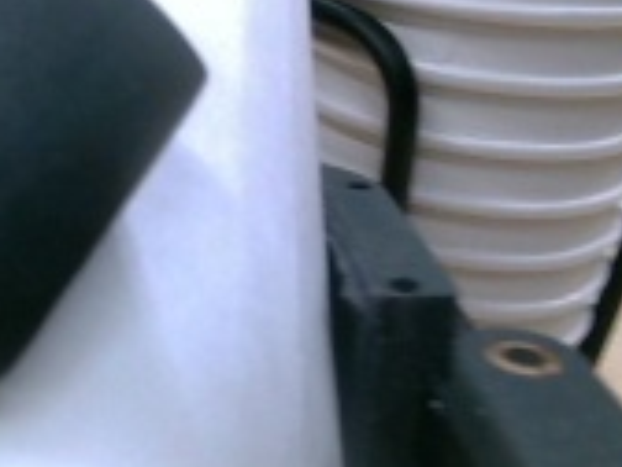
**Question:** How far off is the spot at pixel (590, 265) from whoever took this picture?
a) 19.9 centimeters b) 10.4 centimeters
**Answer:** a) 19.9 centimeters

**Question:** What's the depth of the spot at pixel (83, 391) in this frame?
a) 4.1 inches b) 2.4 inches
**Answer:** b) 2.4 inches

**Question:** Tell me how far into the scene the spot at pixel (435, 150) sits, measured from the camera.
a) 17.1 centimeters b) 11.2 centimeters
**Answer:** a) 17.1 centimeters

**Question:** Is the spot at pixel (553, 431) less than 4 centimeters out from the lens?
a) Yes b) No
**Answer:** b) No

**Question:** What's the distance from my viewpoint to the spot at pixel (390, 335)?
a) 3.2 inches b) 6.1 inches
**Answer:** a) 3.2 inches

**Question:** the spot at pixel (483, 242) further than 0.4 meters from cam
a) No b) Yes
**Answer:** a) No

